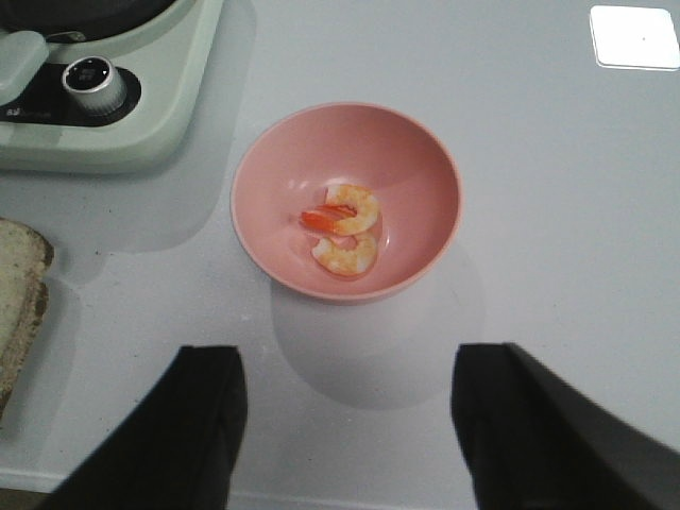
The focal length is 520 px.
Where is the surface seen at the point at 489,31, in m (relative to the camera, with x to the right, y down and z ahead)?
(0.127, -0.177, 0.441)

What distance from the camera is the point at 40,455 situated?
300 millimetres

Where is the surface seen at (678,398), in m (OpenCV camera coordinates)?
(0.195, 0.089, 0.301)

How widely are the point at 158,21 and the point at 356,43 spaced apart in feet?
0.520

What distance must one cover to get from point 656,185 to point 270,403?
29.9 centimetres

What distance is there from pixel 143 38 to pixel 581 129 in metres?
0.321

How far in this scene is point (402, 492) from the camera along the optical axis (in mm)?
284

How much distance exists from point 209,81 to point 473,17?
229 millimetres

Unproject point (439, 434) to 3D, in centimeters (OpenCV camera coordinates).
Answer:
(5.8, 10.8, 29.7)

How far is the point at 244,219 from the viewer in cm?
30.8

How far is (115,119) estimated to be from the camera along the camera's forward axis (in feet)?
1.088

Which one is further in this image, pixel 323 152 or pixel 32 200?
pixel 32 200

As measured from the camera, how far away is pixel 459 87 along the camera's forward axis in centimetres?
41.4

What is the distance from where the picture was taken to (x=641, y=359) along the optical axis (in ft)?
1.023

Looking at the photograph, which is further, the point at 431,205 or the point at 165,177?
the point at 165,177

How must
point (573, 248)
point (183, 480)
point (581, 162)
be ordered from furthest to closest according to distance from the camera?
1. point (581, 162)
2. point (573, 248)
3. point (183, 480)

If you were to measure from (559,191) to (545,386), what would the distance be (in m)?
0.311

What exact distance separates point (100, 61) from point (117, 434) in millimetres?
310

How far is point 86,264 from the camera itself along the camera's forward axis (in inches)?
13.96

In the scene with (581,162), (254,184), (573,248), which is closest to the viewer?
(254,184)

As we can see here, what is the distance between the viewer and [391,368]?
315 millimetres

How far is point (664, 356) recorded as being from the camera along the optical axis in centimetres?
31.2

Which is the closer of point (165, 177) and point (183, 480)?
point (183, 480)
